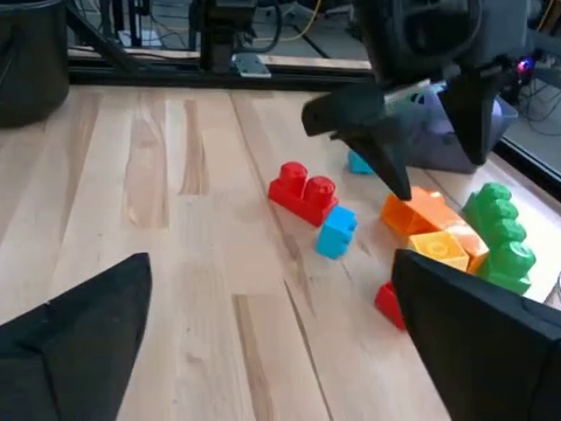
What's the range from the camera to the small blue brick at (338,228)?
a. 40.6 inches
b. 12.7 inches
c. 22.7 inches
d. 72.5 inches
b
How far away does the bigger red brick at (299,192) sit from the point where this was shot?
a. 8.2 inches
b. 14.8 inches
b
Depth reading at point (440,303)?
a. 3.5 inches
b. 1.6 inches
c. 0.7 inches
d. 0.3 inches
a
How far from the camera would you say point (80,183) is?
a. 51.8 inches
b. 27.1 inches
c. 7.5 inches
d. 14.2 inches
d
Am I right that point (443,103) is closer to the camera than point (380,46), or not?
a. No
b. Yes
a
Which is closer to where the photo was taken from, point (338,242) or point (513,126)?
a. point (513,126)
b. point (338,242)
b
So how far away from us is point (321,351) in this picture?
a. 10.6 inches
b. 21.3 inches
a
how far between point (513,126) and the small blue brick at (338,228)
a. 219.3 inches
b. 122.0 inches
b
